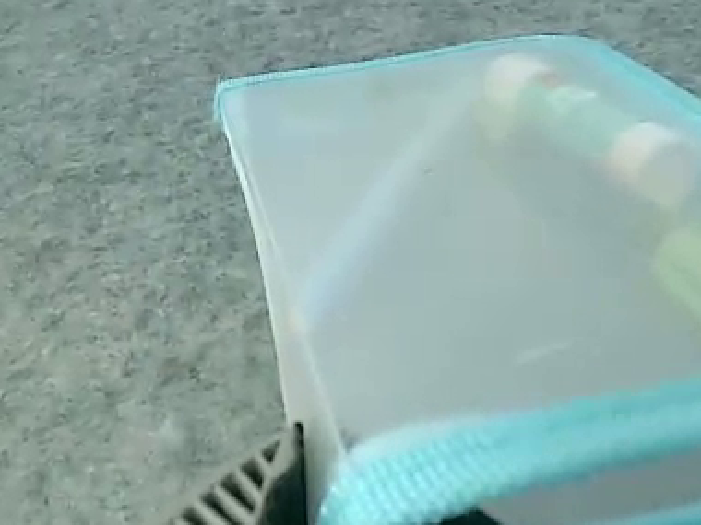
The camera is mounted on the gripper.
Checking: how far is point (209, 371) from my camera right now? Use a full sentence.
The depth of point (209, 371) is 23.2 cm.
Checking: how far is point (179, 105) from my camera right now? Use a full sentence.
The depth of point (179, 105) is 31.6 cm.
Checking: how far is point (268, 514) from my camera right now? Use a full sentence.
The depth of point (268, 514) is 10.7 cm.
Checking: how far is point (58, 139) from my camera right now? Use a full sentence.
The depth of point (58, 139) is 31.6 cm.
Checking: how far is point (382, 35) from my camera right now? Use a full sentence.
The depth of point (382, 35) is 32.5 cm.
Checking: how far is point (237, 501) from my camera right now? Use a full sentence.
The depth of point (237, 501) is 11.0 cm.
